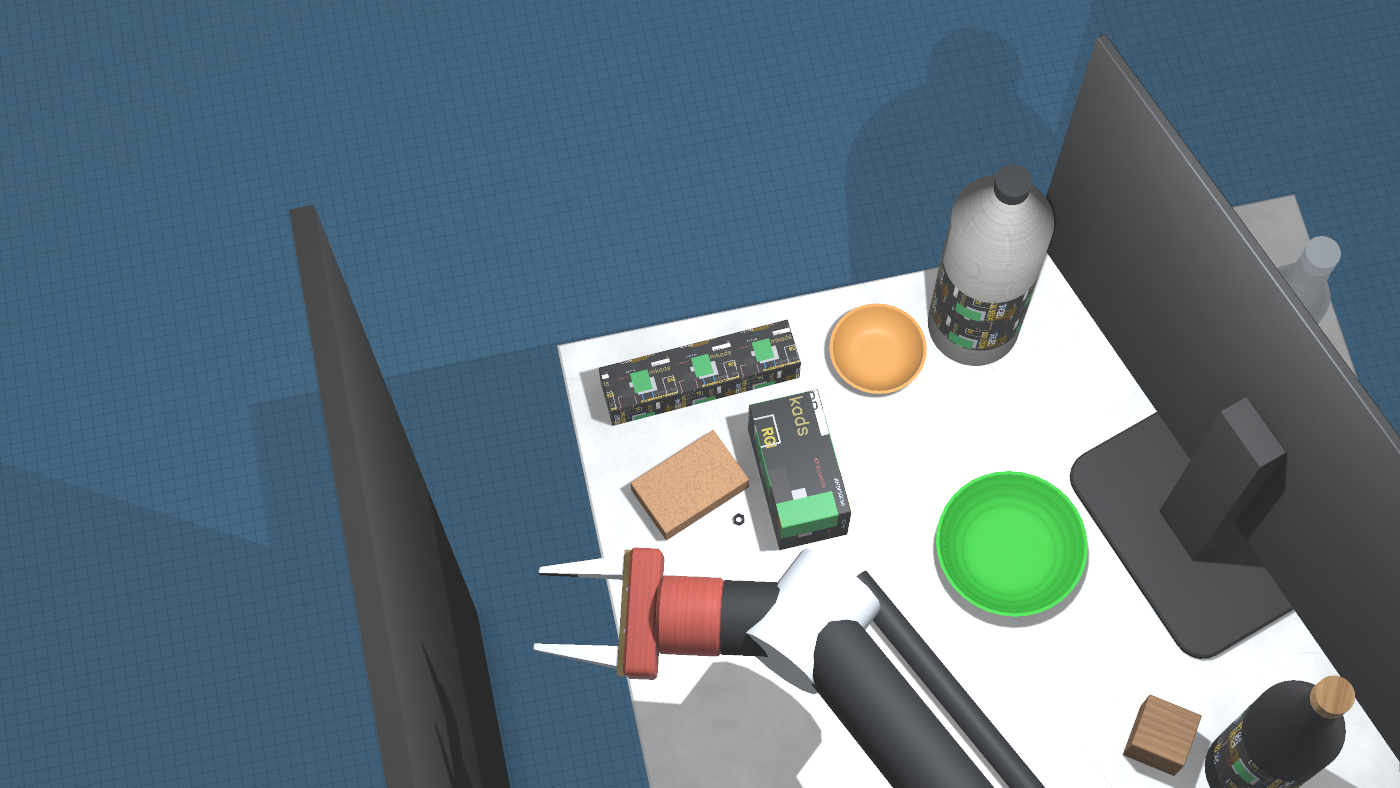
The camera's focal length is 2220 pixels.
What's the camera's distance to the box at pixel 700,372?
[A] 1.07 m
[B] 2.07 m
[C] 4.00 m
Answer: [B]
What's the camera's distance to the bowl at pixel 878,348?
[A] 2.11 m
[B] 1.12 m
Answer: [A]
What's the camera's distance to the bottle at pixel 1282,736?
[A] 5.01 m
[B] 1.77 m
[C] 2.98 m
[D] 8.43 m
Answer: [B]
